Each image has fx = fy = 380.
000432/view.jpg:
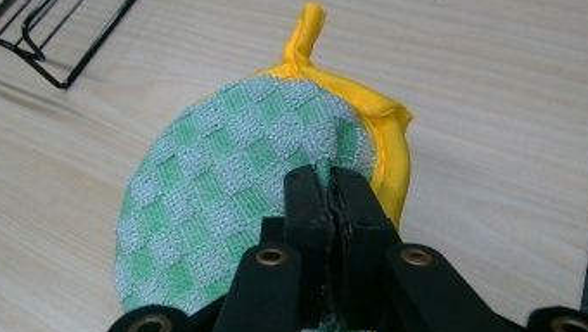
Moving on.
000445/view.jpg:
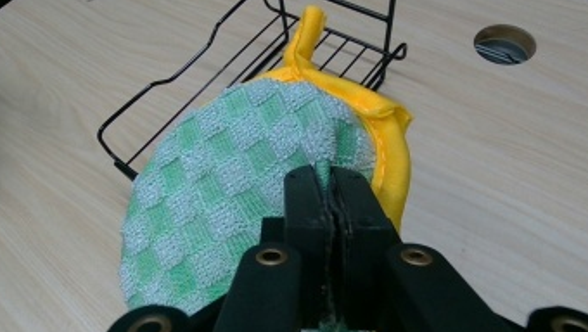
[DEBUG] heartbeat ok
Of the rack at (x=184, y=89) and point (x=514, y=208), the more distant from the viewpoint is the rack at (x=184, y=89).
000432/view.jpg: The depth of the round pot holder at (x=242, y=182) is 0.125 metres.
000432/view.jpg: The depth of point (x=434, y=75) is 0.226 metres.
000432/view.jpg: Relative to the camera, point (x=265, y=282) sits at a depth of 0.064 metres.
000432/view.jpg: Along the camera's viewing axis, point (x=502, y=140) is 0.204 metres out.
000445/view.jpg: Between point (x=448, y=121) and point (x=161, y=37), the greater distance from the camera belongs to point (x=161, y=37).
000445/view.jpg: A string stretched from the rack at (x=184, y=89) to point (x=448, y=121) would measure 0.236 metres.
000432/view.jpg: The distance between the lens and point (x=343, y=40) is 0.245 metres.
